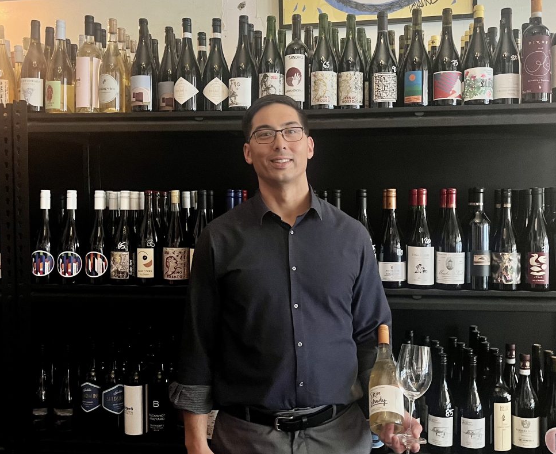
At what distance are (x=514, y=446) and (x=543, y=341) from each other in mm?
479

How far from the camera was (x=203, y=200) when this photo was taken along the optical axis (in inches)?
73.9

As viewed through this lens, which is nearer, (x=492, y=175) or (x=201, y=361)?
(x=201, y=361)

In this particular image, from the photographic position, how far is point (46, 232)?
1943 mm

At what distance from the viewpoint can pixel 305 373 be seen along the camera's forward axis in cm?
142

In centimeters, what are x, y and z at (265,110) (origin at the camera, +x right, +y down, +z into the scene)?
(-3, -32, 144)

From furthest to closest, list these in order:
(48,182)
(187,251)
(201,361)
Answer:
(48,182)
(187,251)
(201,361)

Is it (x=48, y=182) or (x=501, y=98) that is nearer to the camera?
(x=501, y=98)

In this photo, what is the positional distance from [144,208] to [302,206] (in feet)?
2.33

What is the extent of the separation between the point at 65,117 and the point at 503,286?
1.48 metres

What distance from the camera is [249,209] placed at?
1.52 metres

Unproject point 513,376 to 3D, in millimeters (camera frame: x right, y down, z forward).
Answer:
(773, 490, 1816)

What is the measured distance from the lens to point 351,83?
1.68 m

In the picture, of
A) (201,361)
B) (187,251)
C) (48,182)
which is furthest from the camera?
(48,182)

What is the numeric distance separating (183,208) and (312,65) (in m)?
0.68

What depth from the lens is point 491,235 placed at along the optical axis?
1.88m

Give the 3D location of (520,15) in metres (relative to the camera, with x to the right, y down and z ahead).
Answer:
(0.92, -0.81, 2.05)

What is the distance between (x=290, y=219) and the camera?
151cm

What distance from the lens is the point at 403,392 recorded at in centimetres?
134

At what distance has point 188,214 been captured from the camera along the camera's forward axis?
76.7 inches

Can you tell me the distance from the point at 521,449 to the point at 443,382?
11.1 inches

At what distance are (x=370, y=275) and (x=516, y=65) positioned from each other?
0.89 metres
